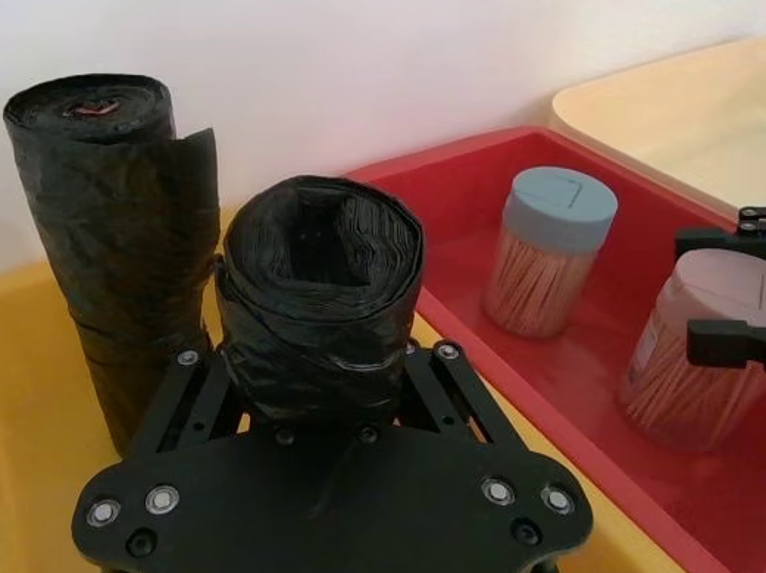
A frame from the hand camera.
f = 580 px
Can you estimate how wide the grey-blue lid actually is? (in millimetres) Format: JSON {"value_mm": 46}
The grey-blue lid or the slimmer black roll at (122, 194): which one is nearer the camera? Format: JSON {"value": "slimmer black roll"}
